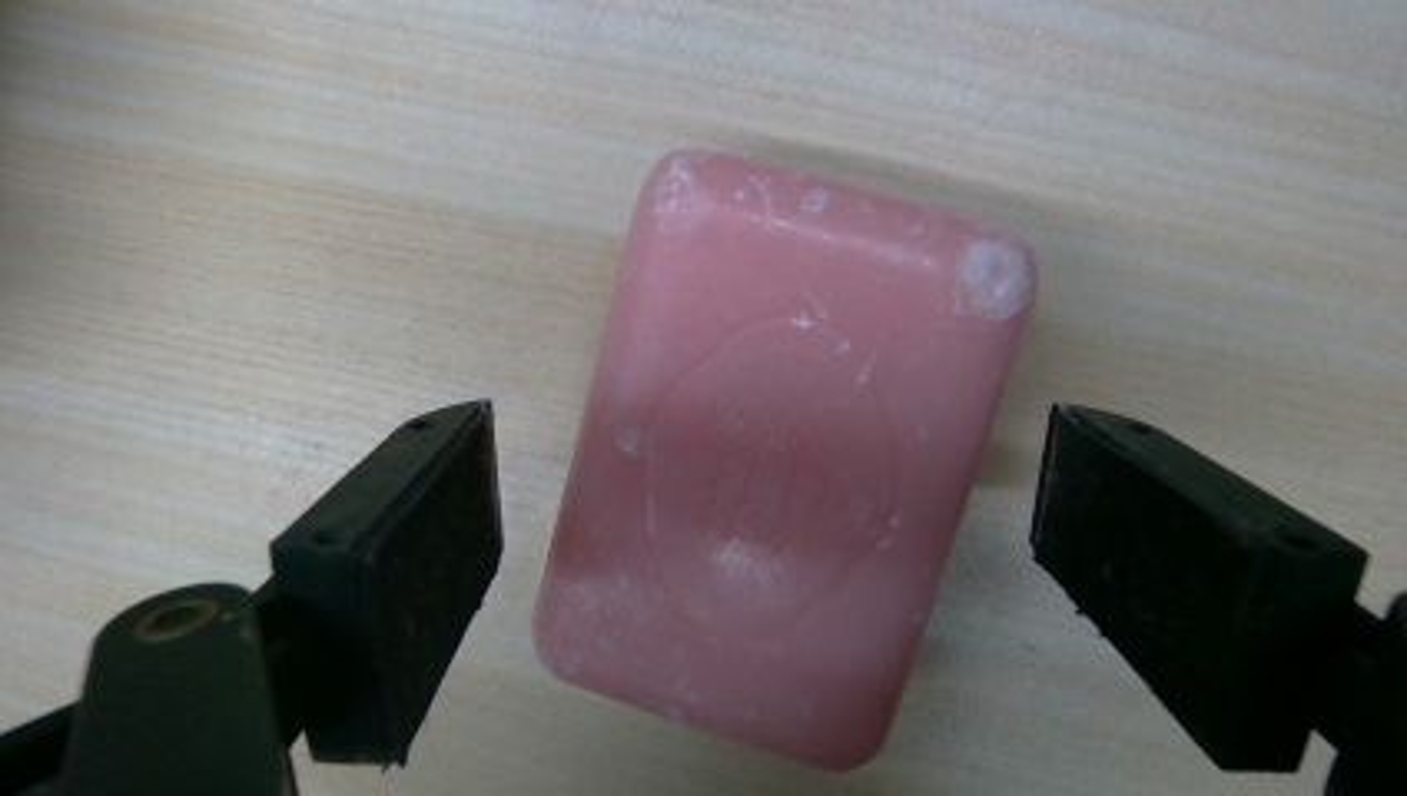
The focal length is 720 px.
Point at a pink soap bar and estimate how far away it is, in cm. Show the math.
Location: (824, 306)
Edge pixels: (681, 717), (855, 191)
Size in the image = √((855 - 681)² + (717 - 191)²) = 554 px
Physical size ≈ 6.4 cm
Distance from the camera = focal length × physical size / size in the image = 720 × 6.4 / 554 = 8.3 cm
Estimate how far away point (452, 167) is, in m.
0.122
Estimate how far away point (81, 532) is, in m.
0.141
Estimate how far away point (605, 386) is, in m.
0.081
